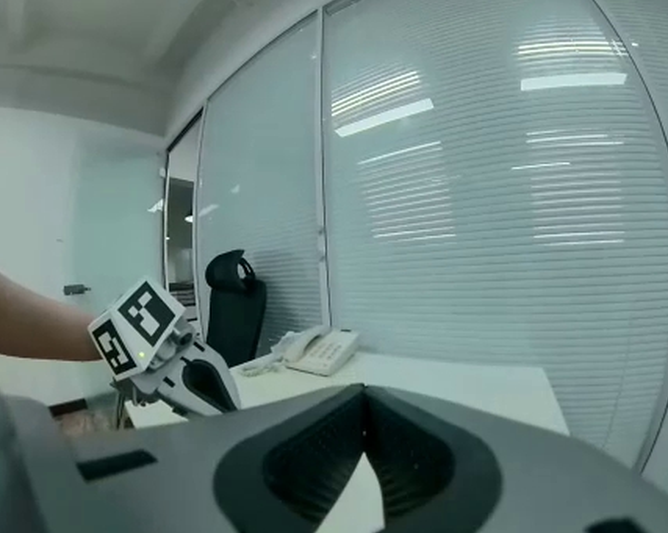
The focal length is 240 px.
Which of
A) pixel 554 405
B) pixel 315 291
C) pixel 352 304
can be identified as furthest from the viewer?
pixel 315 291

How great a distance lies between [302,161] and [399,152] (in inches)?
16.52

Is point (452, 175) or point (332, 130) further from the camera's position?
point (332, 130)

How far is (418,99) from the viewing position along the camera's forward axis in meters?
0.627

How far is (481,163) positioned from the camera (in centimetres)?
52.7

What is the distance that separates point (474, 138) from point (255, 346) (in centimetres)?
98.3

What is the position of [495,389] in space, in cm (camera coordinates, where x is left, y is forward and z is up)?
(-32.1, 37.6, -25.7)

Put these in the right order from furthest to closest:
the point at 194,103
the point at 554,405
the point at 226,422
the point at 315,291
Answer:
the point at 194,103, the point at 315,291, the point at 554,405, the point at 226,422

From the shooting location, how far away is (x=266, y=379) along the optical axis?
598 mm

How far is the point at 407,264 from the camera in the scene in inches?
26.04

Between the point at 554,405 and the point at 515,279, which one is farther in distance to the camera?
the point at 515,279

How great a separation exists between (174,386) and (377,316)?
590 millimetres

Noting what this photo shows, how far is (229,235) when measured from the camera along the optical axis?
1.266 meters

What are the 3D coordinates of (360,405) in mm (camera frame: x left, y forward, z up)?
(-10, 95, -62)

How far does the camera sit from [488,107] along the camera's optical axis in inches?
19.73

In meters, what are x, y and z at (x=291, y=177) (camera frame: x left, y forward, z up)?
(0.181, 0.960, 0.368)

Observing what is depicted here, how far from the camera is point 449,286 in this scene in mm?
586

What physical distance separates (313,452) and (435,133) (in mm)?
762

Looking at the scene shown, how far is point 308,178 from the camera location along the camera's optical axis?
90.1 centimetres

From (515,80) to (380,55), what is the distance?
19.64 inches

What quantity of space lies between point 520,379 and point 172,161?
3.111m

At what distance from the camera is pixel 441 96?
58.1cm

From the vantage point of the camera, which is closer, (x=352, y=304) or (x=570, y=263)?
(x=570, y=263)
